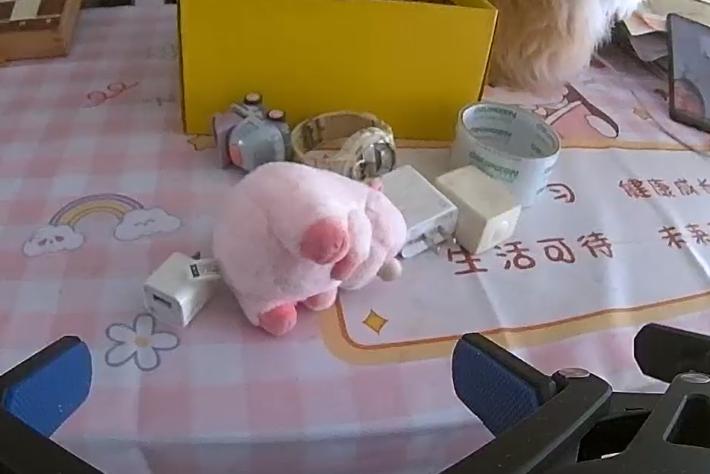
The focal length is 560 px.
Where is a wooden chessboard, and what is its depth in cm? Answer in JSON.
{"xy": [20, 11], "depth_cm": 53.4}
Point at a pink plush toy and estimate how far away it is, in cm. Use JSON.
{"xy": [299, 233], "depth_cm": 25.2}
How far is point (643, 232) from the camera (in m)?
0.367
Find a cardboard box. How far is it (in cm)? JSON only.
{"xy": [315, 28], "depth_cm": 38.2}
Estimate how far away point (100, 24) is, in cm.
63.6
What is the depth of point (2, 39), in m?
0.530
